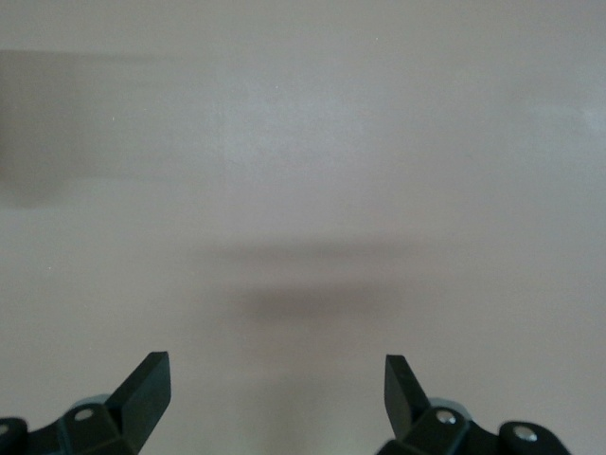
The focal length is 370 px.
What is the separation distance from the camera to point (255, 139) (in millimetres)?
546

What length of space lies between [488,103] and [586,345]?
43.8 cm

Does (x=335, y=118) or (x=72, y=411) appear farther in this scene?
(x=335, y=118)

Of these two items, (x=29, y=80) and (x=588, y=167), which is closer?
(x=29, y=80)

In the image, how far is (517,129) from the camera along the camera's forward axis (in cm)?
56.0

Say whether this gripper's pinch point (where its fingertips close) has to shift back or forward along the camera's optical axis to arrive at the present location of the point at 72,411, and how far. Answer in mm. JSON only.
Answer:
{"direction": "back", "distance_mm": 58}

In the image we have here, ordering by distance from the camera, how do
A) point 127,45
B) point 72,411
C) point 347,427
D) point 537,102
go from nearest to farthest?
point 72,411 < point 127,45 < point 537,102 < point 347,427

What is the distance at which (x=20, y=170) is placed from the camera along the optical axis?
0.54 meters

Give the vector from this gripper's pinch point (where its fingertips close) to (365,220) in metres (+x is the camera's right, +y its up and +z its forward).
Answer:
(0.103, 0.073, 0.405)

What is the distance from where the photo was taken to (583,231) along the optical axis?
1.923ft

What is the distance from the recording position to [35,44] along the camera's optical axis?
0.52 m

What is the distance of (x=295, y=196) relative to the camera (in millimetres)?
560

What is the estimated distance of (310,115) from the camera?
0.55 meters

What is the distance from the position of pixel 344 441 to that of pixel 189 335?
1.038 feet

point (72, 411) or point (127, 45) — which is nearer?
point (72, 411)

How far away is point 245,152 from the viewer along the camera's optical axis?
548 millimetres

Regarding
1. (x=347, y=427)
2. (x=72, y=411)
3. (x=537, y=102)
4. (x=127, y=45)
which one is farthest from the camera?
(x=347, y=427)

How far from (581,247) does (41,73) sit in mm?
870

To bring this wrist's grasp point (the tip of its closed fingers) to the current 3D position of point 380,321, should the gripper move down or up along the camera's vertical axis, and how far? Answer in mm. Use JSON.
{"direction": "down", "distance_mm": 90}

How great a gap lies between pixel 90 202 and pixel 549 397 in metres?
0.82

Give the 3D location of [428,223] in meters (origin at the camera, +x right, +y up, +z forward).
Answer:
(0.193, 0.009, 0.574)

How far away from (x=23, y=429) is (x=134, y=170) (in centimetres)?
49.9

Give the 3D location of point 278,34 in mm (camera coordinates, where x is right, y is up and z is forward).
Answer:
(-39, 281, 528)

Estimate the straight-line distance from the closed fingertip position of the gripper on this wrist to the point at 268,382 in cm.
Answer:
47.6

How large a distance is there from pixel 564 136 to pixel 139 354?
75.3cm

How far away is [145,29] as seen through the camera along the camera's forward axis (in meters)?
0.52

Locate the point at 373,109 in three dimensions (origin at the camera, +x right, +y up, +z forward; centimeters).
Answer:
(10.2, 17.9, 54.7)
